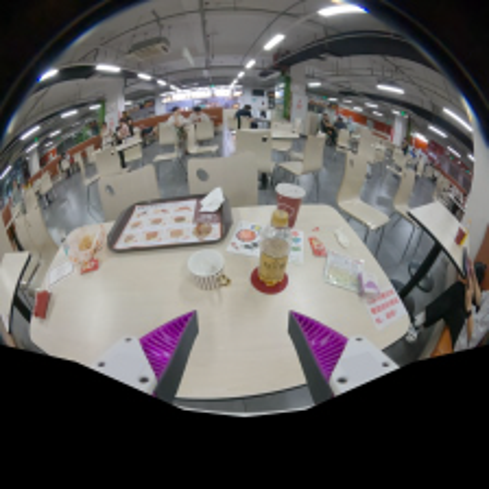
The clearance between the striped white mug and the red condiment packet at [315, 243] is 257 millimetres.
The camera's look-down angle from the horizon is 42°.
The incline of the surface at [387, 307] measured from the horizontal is 1°.
